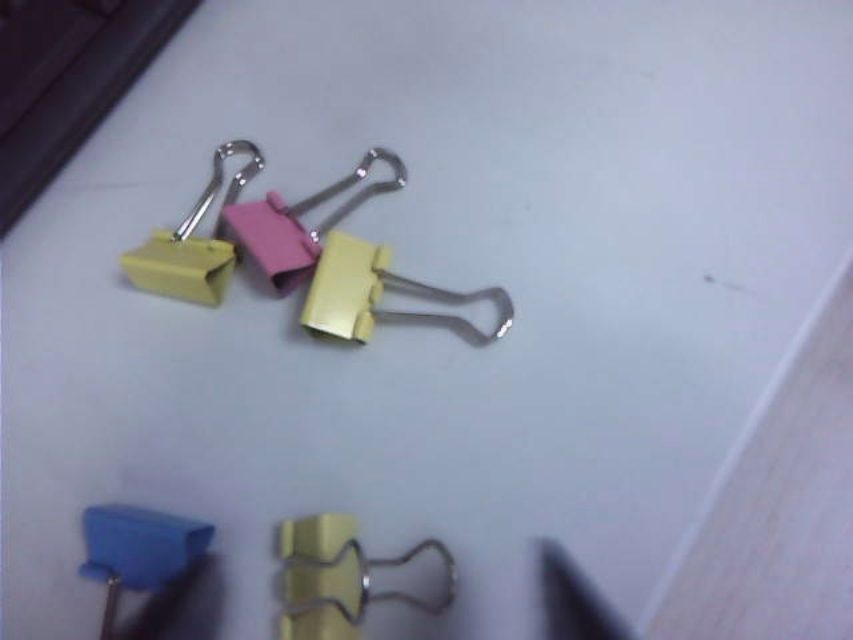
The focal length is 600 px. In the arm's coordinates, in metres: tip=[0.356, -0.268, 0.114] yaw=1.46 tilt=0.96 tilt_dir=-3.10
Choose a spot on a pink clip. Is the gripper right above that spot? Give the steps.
Pink clip: pixel (269, 240)
Where the gripper would land: (424, 574)
Error right in the picture ≈ -0.037 m
Error up in the picture ≈ 0.074 m
Picture right, in the arm's axes = (cos(yaw), sin(yaw)) = (cos(1.46), sin(1.46)) = (0.111, 0.994)
Picture up, in the arm's axes = (-sin(yaw), cos(yaw)) = (-0.994, 0.111)
Move = error right × picture right + error up × picture up = -0.037 × (0.111, 0.994) + 0.074 × (-0.994, 0.111) = (-0.078, -0.029) m
Goal = tip + move = (0.356, -0.268) + (-0.078, -0.029) = (0.278, -0.297) m
Distance to move = √((-0.078)² + (-0.029)²) = 0.083 m
Lined up (within 0.02 m)? 0.083 ≥ 0.02, so no
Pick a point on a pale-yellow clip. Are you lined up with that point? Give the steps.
Pale-yellow clip: pixel (321, 587)
Where the gripper would land: (424, 574)
Error right in the picture ≈ -0.021 m
Error up in the picture ≈ -0.003 m
Picture right, in the arm's axes = (cos(yaw), sin(yaw)) = (cos(1.46), sin(1.46)) = (0.111, 0.994)
Picture up, in the arm's axes = (-sin(yaw), cos(yaw)) = (-0.994, 0.111)
Move = error right × picture right + error up × picture up = -0.021 × (0.111, 0.994) + (-0.003) × (-0.994, 0.111) = (0.001, -0.021) m
Goal = tip + move = (0.356, -0.268) + (0.001, -0.021) = (0.357, -0.289) m
Distance to move = √(0.001² + (-0.021)²) = 0.021 m
Lined up (within 0.02 m)? 0.021 ≥ 0.02, so no
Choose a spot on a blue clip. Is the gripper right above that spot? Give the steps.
Blue clip: pixel (144, 540)
Where the gripper would land: (424, 574)
Error right in the picture ≈ -0.059 m
Error up in the picture ≈ 0.006 m
Picture right, in the arm's axes = (cos(yaw), sin(yaw)) = (cos(1.46), sin(1.46)) = (0.111, 0.994)
Picture up, in the arm's axes = (-sin(yaw), cos(yaw)) = (-0.994, 0.111)
Move = error right × picture right + error up × picture up = -0.059 × (0.111, 0.994) + 0.006 × (-0.994, 0.111) = (-0.013, -0.058) m
Goal = tip + move = (0.356, -0.268) + (-0.013, -0.058) = (0.343, -0.326) m
Distance to move = √((-0.013)² + (-0.058)²) = 0.059 m
Lined up (within 0.02 m)? 0.059 ≥ 0.02, so no
